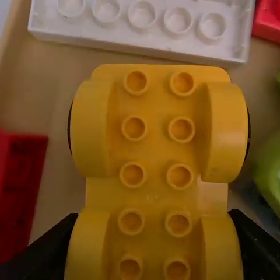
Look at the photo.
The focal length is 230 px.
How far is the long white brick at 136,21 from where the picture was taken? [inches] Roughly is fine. 4 inches
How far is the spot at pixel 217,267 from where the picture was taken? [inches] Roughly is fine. 2 inches
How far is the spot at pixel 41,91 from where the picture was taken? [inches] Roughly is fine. 5 inches
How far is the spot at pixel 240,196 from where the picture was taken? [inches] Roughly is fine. 4 inches
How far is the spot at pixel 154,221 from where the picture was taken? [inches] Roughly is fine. 3 inches
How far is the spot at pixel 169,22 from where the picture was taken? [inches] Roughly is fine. 4 inches
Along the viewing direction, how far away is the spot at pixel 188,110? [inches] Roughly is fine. 3 inches
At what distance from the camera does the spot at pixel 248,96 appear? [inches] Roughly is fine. 5 inches
